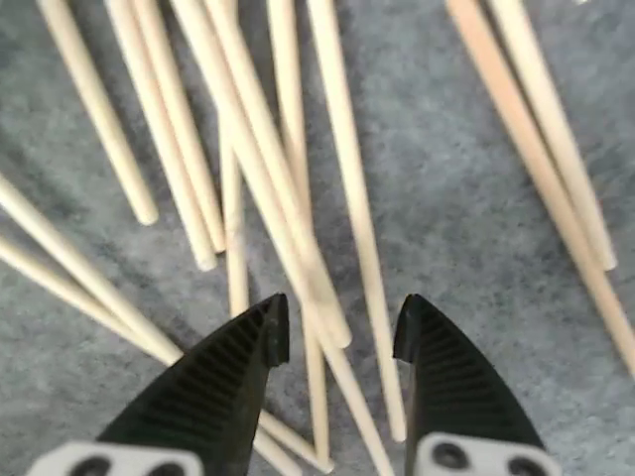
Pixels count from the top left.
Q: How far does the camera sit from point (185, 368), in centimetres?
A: 9.7 centimetres, roughly.
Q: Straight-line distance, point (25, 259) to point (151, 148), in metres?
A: About 0.056 metres, straight-line.
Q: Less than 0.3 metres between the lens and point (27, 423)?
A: yes
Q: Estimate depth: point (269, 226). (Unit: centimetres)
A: Roughly 13.4 centimetres from the viewpoint.
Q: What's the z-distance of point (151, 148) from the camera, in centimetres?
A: I'd say 12.9 centimetres.
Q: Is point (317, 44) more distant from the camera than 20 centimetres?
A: no
